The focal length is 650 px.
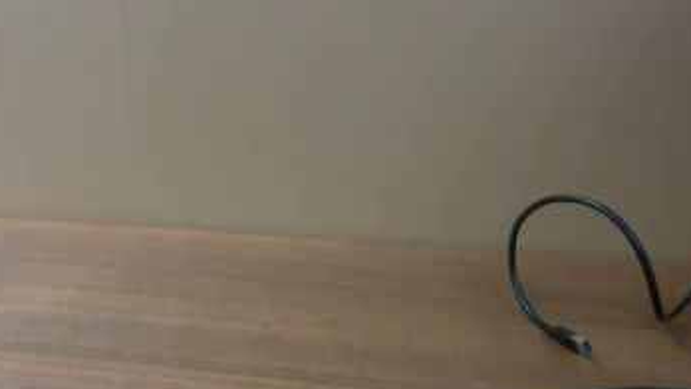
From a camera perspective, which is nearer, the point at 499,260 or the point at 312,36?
the point at 312,36

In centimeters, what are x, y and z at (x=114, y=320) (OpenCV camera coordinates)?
(-17.8, 9.7, 47.2)

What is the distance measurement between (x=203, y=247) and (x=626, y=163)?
0.392m

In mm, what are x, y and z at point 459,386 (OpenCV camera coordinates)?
(75, 128, 429)

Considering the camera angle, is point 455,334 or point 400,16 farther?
point 400,16

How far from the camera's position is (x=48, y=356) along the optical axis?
1.380ft

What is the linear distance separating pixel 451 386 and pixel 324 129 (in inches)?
10.75

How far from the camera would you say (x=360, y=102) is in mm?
597

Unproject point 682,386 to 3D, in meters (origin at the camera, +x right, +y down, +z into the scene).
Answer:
(0.225, 0.130, 0.451)

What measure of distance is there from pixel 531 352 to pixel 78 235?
42.8cm

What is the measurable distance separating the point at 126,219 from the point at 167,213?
46 millimetres

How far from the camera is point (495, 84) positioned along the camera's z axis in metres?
0.589

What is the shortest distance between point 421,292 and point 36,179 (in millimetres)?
400

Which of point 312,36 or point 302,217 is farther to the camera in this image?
point 302,217

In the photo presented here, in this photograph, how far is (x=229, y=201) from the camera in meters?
0.634

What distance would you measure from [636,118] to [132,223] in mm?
481

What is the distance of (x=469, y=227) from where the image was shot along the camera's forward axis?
63.7cm

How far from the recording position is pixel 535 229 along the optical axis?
0.637 meters

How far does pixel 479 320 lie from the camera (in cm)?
51.3

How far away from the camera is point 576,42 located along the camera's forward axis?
0.576 m

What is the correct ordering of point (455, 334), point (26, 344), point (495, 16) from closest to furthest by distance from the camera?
point (26, 344) < point (455, 334) < point (495, 16)

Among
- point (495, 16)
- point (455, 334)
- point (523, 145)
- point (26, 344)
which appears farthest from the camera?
point (523, 145)

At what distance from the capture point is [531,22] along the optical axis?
1.874ft
